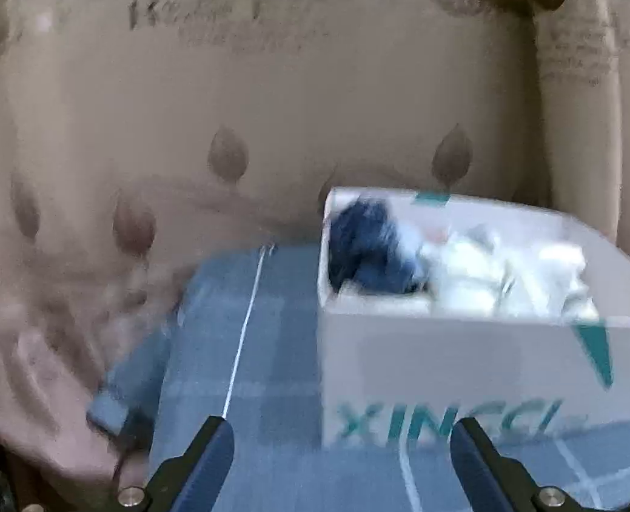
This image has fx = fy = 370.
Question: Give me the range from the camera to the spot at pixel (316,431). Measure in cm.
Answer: 25.3 centimetres

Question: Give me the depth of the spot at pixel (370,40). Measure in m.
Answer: 0.400 metres

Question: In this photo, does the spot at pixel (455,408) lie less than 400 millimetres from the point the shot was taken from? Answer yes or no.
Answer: yes

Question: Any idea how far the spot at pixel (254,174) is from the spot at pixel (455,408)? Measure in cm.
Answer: 39.1 centimetres

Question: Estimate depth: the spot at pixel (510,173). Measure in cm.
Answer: 47.7 centimetres

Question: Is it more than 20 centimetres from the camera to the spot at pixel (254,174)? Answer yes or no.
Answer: yes

